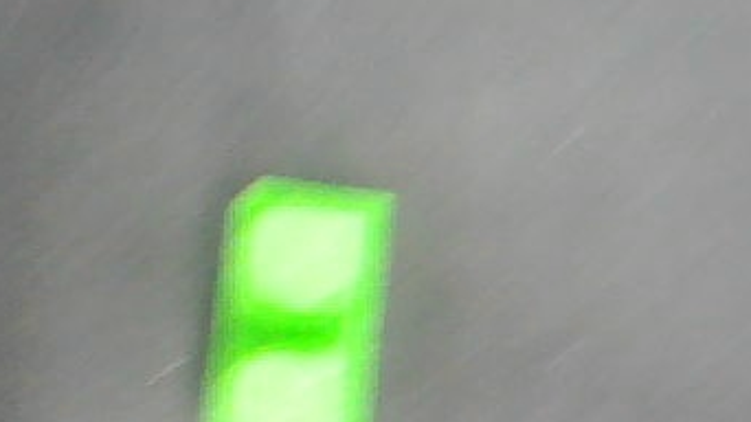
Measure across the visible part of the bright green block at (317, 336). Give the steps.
True size: about 4.2 cm
Edges: (211, 324), (381, 344)
Size in the image = sqrt((381 - 211)^2 + (344 - 324)^2) = 171 px
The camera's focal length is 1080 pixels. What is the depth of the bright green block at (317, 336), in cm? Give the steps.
Depth = focal length * true size / size in the image = 1080 * 4.2 / 171 = 26.5 cm
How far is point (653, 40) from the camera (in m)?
0.269
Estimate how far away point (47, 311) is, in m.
0.267
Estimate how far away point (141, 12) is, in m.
0.271
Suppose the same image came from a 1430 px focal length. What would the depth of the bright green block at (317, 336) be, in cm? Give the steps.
Depth = focal length * true size / size in the image = 1430 * 4.2 / 171 = 35.1 cm
